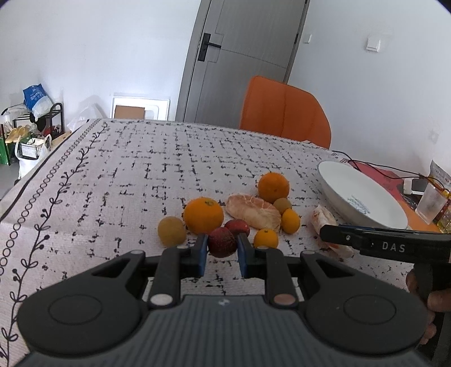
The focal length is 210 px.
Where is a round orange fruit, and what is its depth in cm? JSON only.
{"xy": [273, 185], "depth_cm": 26.8}
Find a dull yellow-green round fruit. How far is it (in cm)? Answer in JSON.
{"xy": [171, 228], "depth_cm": 17.8}
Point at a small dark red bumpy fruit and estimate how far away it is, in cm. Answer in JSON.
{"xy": [221, 240], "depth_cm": 13.8}
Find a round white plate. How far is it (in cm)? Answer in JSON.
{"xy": [364, 203], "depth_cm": 35.0}
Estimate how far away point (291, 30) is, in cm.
136.8
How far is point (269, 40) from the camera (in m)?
1.40
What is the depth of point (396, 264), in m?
0.22
